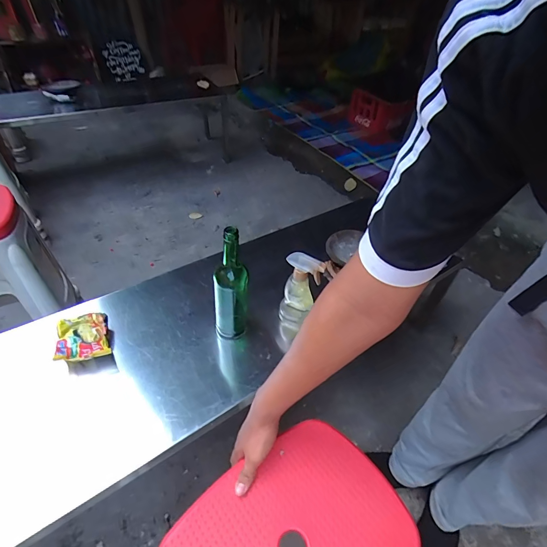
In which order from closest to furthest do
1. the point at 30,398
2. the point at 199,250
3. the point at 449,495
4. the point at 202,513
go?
the point at 202,513 < the point at 30,398 < the point at 449,495 < the point at 199,250

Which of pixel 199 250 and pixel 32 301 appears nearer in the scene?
pixel 32 301

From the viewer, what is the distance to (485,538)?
850 millimetres

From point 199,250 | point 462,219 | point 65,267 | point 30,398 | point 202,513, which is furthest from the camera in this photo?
point 199,250

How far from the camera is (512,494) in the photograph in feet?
1.96

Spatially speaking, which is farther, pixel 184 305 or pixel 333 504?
pixel 184 305

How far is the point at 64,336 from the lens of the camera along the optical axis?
2.235 feet

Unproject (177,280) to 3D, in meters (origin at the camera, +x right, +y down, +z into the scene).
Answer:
(-0.238, 0.017, 0.848)

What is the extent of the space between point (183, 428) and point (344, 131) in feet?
7.84

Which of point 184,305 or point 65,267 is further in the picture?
point 65,267

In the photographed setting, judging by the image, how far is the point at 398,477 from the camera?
88.2cm

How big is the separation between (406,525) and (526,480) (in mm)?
237

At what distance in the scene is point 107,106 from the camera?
1.44 meters

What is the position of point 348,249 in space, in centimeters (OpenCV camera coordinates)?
(21.7, -6.9, 99.6)

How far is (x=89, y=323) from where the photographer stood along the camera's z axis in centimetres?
70.7

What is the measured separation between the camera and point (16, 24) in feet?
4.67

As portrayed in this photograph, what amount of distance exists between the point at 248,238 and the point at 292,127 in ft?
4.17

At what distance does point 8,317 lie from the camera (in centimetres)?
113.4

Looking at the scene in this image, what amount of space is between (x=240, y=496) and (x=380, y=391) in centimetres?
67.2

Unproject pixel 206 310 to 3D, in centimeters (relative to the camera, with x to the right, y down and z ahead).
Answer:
(-15.6, 8.6, 80.4)

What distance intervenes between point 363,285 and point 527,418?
1.493ft

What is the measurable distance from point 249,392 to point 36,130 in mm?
1764

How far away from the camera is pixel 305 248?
1013 mm
